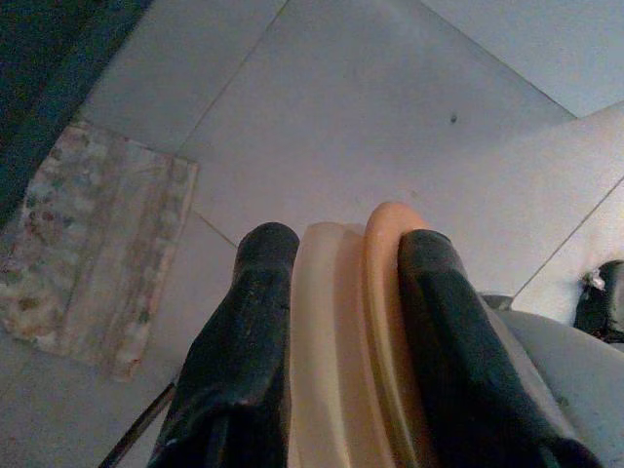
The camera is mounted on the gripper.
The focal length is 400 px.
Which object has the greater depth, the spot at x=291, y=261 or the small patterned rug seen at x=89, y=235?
The small patterned rug seen at x=89, y=235

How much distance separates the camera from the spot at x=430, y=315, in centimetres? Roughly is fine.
7 centimetres

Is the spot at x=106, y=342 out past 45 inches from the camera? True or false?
False

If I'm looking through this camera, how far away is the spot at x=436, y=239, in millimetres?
89 millimetres

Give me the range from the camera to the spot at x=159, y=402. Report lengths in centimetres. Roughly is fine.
68 centimetres

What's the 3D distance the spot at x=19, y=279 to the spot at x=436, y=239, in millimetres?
858 millimetres

